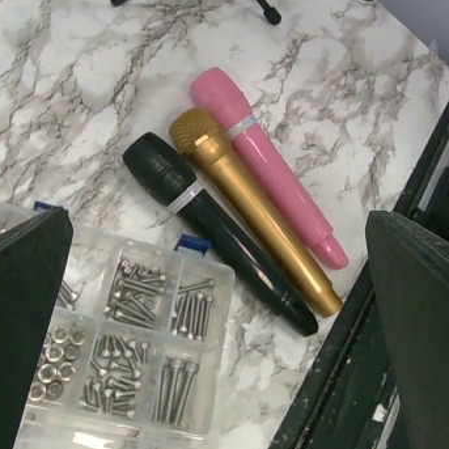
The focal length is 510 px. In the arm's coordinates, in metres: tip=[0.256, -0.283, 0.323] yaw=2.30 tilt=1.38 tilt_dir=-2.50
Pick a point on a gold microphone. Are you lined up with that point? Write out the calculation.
Gold microphone: at (200, 140)
Going straight down, the gripper lands at: (82, 352)
Error right in the image ≈ 0.075 m
Error up in the image ≈ 0.180 m
Image right, in the arm's axes = (cos(yaw), sin(yaw)) = (cos(2.30), sin(2.30)) = (-0.666, 0.746)
Image up, in the arm's axes = (-sin(yaw), cos(yaw)) = (-0.746, -0.666)
Move = error right * image right + error up * image up = 0.075 * (-0.666, 0.746) + 0.180 * (-0.746, -0.666) = (-0.184, -0.064) m
Goal = tip + move = (0.256, -0.283) + (-0.184, -0.064) = (0.072, -0.347) m
Distance to move = sqrt((-0.184)^2 + (-0.064)^2) = 0.195 m
Lined up (within 0.02 m)? 0.195 >= 0.02, so no
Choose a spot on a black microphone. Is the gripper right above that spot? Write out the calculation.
Black microphone: at (153, 161)
Going straight down, the gripper lands at: (82, 352)
Error right in the image ≈ 0.035 m
Error up in the image ≈ 0.153 m
Image right, in the arm's axes = (cos(yaw), sin(yaw)) = (cos(2.30), sin(2.30)) = (-0.666, 0.746)
Image up, in the arm's axes = (-sin(yaw), cos(yaw)) = (-0.746, -0.666)
Move = error right * image right + error up * image up = 0.035 * (-0.666, 0.746) + 0.153 * (-0.746, -0.666) = (-0.137, -0.076) m
Goal = tip + move = (0.256, -0.283) + (-0.137, -0.076) = (0.119, -0.359) m
Distance to move = sqrt((-0.137)^2 + (-0.076)^2) = 0.157 m
Lined up (within 0.02 m)? 0.157 >= 0.02, so no
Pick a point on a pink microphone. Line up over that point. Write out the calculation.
Pink microphone: at (215, 92)
Going straight down, the gripper lands at: (82, 352)
Error right in the image ≈ 0.089 m
Error up in the image ≈ 0.239 m
Image right, in the arm's axes = (cos(yaw), sin(yaw)) = (cos(2.30), sin(2.30)) = (-0.666, 0.746)
Image up, in the arm's axes = (-sin(yaw), cos(yaw)) = (-0.746, -0.666)
Move = error right * image right + error up * image up = 0.089 * (-0.666, 0.746) + 0.239 * (-0.746, -0.666) = (-0.238, -0.093) m
Goal = tip + move = (0.256, -0.283) + (-0.238, -0.093) = (0.018, -0.376) m
Distance to move = sqrt((-0.238)^2 + (-0.093)^2) = 0.256 m
Already lined up (within 0.02 m)? 0.256 >= 0.02, so no
